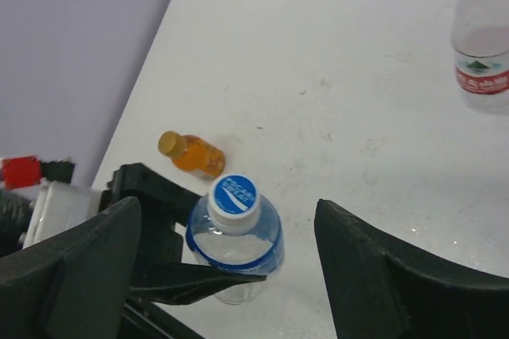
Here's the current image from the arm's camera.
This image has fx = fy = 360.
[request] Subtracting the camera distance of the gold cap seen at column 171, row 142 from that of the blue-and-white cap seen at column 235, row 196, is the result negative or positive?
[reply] negative
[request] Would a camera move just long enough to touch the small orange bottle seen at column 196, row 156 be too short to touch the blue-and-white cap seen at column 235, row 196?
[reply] no
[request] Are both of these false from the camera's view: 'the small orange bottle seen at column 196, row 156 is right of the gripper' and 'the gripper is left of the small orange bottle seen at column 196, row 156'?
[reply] yes
